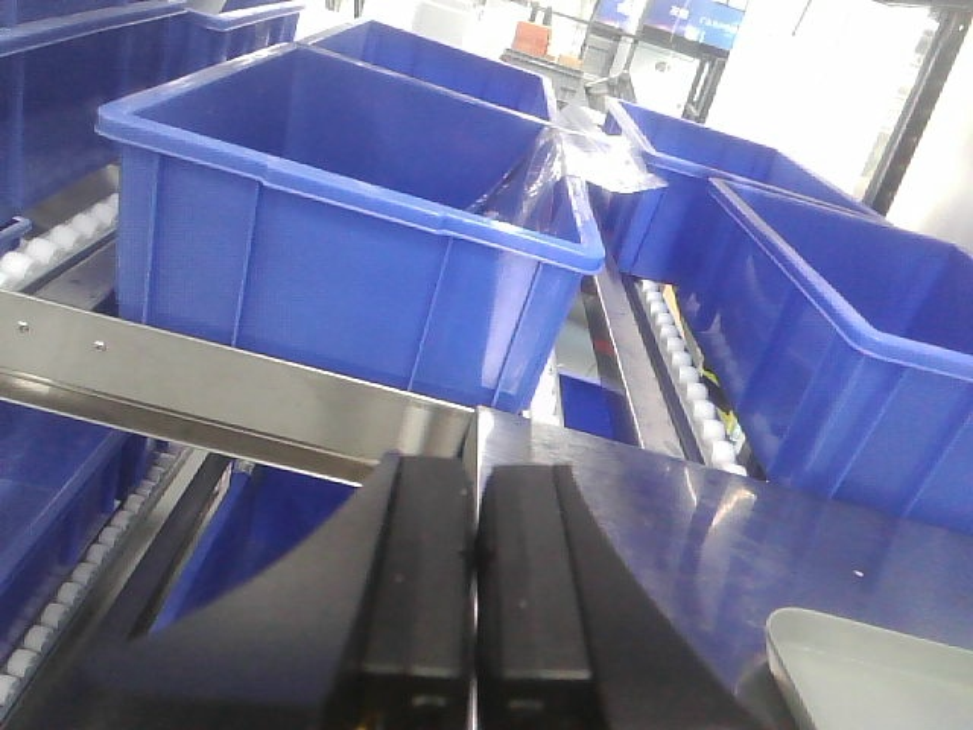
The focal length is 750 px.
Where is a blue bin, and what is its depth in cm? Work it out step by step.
Location: (306, 231)
Opposite edges: (123, 159), (581, 276)
Apparent size = √((581 − 123)² + (276 − 159)²) = 473 px
True size ≈ 32.5 cm
Distance = focal length × true size / apparent size = 750 × 32.5 / 473 = 51.5 cm
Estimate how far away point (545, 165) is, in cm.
72.8
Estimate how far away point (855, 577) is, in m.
0.474
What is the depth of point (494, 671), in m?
0.076
